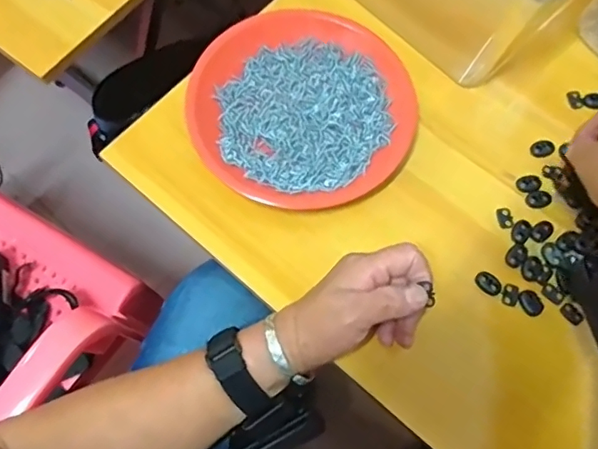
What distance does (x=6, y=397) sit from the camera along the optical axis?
40.2cm

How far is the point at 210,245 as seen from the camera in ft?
1.603

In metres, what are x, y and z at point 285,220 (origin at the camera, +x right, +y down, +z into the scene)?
(-0.012, -0.004, 0.473)

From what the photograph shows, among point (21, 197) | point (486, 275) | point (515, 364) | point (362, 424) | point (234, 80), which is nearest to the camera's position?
point (486, 275)

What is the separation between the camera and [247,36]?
493 millimetres

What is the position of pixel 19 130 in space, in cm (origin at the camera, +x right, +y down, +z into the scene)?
(-54.5, -18.4, 103.8)

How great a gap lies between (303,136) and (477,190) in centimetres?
16.0

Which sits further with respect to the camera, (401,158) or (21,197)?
(21,197)

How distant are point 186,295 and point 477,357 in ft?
1.069

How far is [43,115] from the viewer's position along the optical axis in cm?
104.5

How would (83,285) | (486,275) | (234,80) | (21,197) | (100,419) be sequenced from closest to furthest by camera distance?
(100,419) → (486,275) → (234,80) → (83,285) → (21,197)

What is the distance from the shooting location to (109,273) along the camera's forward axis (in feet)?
2.035

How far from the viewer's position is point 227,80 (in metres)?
0.488

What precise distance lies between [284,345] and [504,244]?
0.211m

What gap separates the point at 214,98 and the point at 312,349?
0.801 ft

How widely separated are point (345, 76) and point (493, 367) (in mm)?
340

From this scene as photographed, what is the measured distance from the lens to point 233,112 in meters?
0.476

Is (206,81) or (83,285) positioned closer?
(206,81)

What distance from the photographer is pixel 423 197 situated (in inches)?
18.36

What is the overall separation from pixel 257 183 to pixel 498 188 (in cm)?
21.2

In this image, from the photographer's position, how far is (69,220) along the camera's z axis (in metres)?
1.015

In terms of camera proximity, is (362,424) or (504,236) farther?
(362,424)

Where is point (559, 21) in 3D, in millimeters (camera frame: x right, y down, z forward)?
(252, -196, 519)
